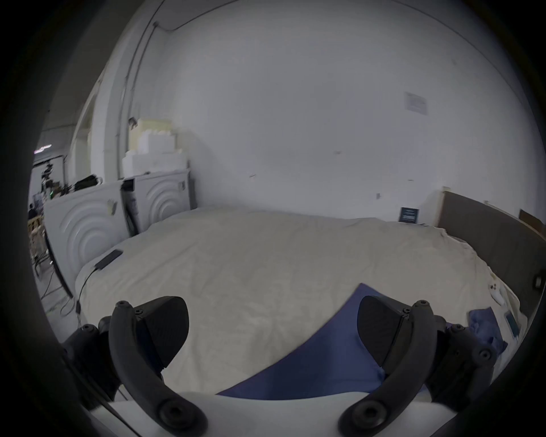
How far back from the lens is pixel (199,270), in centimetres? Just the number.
50.8

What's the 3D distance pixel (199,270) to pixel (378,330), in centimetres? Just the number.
56.3

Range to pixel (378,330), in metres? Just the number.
0.057

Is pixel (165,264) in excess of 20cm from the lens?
yes

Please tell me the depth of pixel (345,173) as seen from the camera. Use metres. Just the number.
1.058

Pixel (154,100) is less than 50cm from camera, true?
no

